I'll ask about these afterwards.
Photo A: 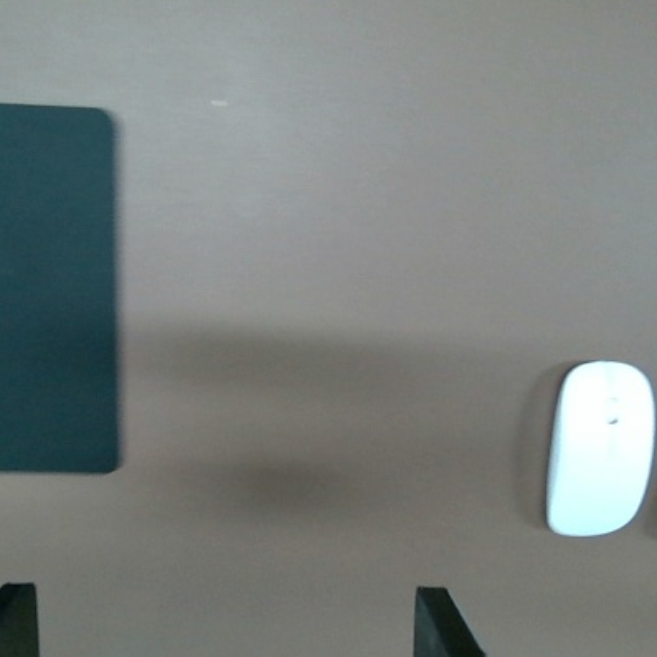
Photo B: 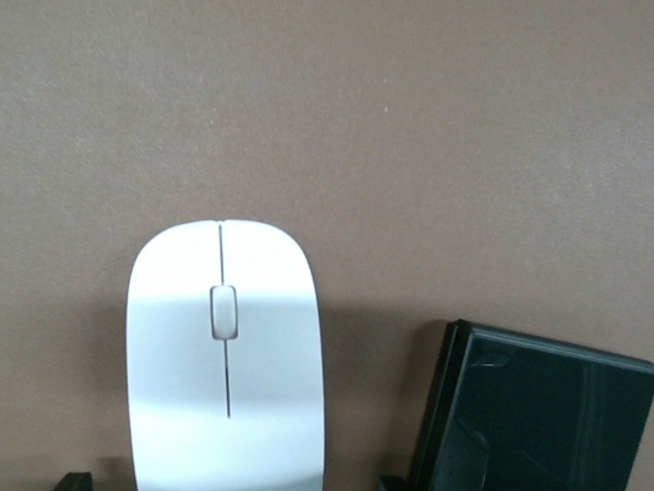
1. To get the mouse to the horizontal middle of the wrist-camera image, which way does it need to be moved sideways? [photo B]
Right.
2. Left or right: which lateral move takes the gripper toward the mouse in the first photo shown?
Right.
